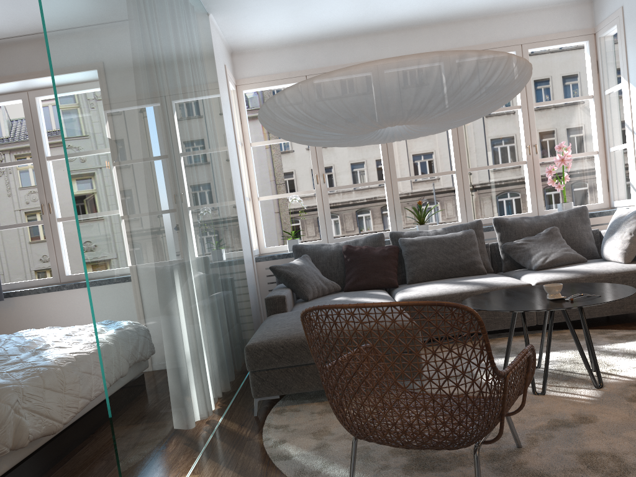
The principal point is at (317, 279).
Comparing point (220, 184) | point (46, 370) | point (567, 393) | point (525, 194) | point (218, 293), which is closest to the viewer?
point (46, 370)

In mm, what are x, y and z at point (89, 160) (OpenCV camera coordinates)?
(-739, -385, 1773)

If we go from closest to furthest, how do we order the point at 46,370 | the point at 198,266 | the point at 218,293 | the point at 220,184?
the point at 46,370, the point at 198,266, the point at 218,293, the point at 220,184

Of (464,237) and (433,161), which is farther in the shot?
(433,161)

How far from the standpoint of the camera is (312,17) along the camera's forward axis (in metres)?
4.71

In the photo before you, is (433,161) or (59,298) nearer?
(59,298)

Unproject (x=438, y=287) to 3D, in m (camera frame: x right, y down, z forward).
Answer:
(0.90, 0.06, 4.12)

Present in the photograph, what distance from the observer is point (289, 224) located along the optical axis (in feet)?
203

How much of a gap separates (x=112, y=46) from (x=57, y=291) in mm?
2990

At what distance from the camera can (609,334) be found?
375cm

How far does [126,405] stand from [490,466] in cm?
133

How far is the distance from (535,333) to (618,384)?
1329 millimetres

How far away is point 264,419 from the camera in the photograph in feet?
9.72

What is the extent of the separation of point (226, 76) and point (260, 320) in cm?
219

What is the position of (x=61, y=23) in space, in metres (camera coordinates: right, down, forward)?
(-0.79, -0.79, 1.70)

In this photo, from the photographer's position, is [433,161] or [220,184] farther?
[433,161]

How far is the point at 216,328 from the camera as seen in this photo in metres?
3.23

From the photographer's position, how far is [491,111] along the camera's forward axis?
9.86 ft

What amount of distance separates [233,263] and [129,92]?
6.28ft

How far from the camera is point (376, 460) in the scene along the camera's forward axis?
2.23 metres

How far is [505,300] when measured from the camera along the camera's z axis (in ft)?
9.49

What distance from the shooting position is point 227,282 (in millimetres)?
3727

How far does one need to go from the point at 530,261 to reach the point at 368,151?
56.7 meters
